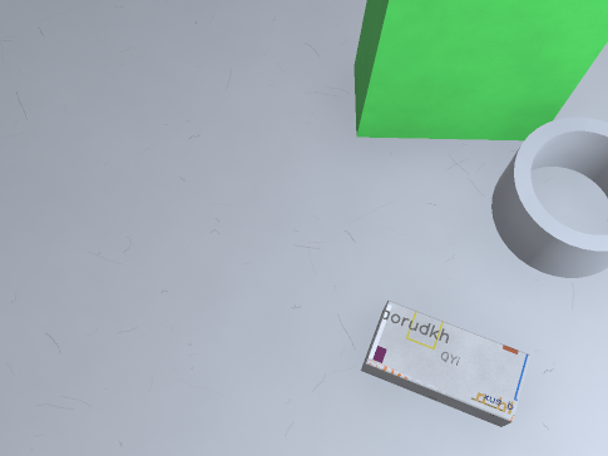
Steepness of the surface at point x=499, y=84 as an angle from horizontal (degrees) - 90°
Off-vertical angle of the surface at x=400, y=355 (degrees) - 90°
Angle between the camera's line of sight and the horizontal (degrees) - 65°
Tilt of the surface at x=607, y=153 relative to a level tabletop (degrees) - 90°
